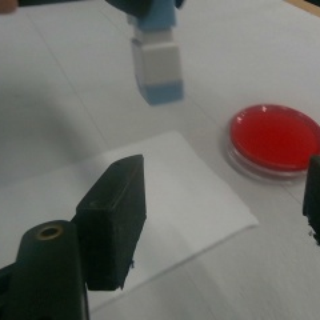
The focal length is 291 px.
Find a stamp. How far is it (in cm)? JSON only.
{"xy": [155, 56], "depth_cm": 10.8}
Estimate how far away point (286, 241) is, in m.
0.178
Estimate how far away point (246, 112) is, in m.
0.242
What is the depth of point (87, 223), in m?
0.067
